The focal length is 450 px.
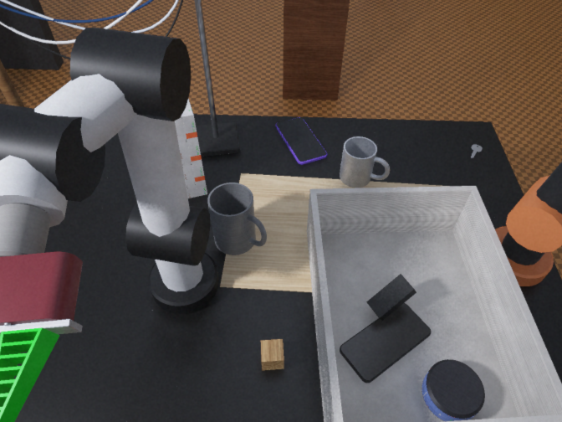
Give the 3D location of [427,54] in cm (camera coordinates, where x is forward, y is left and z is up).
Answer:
(251.4, -83.3, 89.0)

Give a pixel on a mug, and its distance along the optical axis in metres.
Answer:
(360,167), 0.908 metres

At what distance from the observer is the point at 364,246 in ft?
2.788

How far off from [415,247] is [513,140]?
1500 millimetres

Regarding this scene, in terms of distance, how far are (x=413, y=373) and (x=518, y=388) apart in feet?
0.495

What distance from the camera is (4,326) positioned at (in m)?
0.379

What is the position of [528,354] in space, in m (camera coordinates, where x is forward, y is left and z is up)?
(0.620, -0.351, -0.203)

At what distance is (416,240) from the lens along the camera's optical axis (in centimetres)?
85.9

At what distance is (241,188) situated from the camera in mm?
807

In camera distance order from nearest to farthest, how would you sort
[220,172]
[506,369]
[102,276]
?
[506,369] < [102,276] < [220,172]

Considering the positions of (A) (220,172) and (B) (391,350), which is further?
(A) (220,172)

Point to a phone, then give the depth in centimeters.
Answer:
(384,342), 71.7 centimeters

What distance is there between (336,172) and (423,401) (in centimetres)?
49.6

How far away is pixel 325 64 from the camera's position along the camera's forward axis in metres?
2.064

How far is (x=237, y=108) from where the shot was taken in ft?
7.111

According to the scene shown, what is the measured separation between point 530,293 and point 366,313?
306 mm

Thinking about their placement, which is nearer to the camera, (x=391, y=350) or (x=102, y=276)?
(x=391, y=350)

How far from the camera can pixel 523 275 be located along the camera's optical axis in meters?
0.774

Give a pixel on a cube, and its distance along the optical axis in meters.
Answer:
[272, 354], 0.683 meters

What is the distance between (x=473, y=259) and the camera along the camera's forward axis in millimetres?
786
